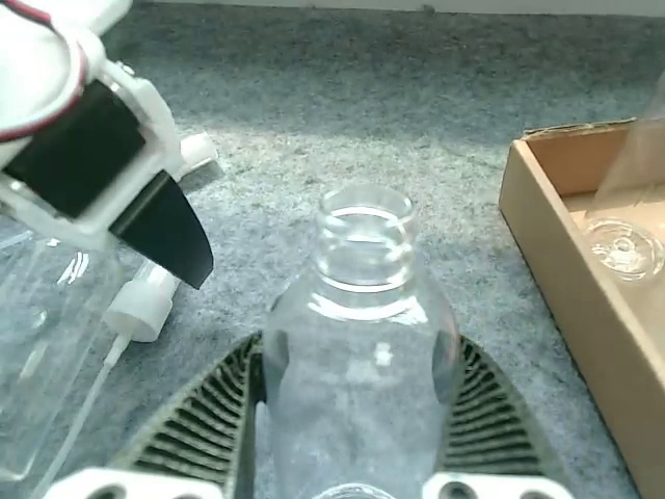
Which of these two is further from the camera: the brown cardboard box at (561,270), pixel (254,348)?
The brown cardboard box at (561,270) lies farther out.
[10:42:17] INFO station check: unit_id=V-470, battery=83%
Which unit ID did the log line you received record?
The log line recorded the unit ID V-470.
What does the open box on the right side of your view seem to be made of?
Brown cardboard.
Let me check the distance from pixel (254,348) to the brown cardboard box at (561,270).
That's roughly 13.2 cm.
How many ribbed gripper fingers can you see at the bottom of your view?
Two.
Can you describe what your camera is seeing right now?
A clear, open-topped bottle is held between two ribbed dark gripper fingers above a mottled grey surface, with a cardboard box on the right and another robot arm part, a clear bottle and white pump parts on the left.
